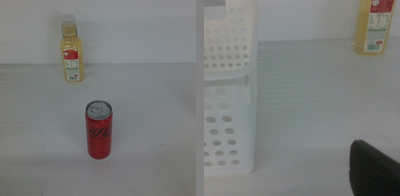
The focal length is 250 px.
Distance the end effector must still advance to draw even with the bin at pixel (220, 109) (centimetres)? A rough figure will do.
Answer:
Around 10 centimeters.
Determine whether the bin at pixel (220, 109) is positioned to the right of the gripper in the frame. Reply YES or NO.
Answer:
NO.
